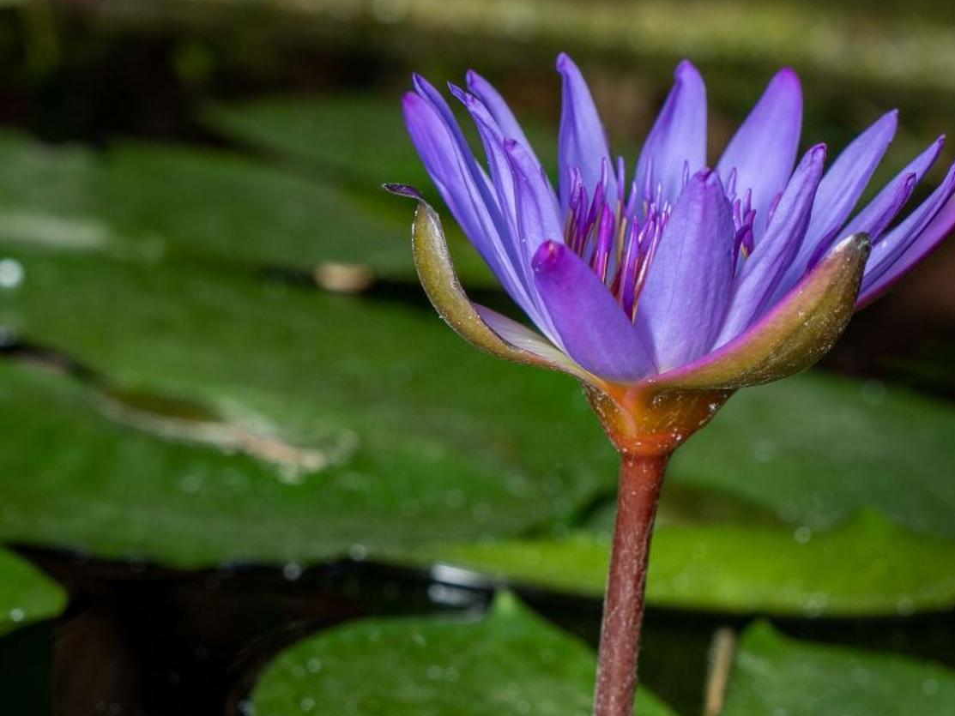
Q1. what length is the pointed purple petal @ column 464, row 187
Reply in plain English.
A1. Along its longest axis, the pointed purple petal @ column 464, row 187 measures 4.8 cm.

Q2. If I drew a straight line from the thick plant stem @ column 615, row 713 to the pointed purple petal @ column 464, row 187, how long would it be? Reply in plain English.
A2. The estimated distance from the pointed purple petal @ column 464, row 187 to the thick plant stem @ column 615, row 713 is 10.6 cm.

